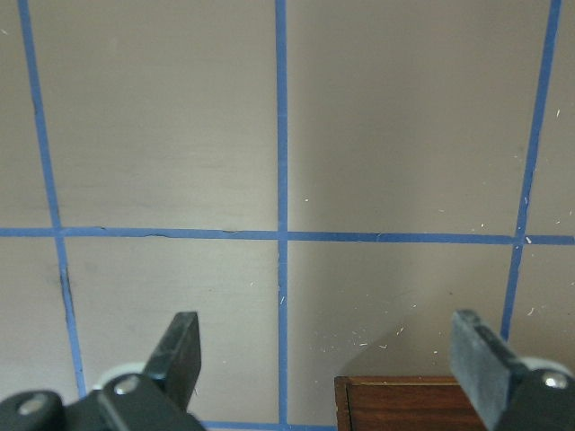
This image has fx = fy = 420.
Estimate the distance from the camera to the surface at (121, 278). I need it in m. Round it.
0.46
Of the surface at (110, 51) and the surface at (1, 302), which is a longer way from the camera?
surface at (1, 302)
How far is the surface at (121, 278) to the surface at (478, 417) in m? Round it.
0.39
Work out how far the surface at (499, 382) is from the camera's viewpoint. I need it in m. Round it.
0.11
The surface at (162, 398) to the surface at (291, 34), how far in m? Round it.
0.36
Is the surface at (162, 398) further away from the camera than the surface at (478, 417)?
nope
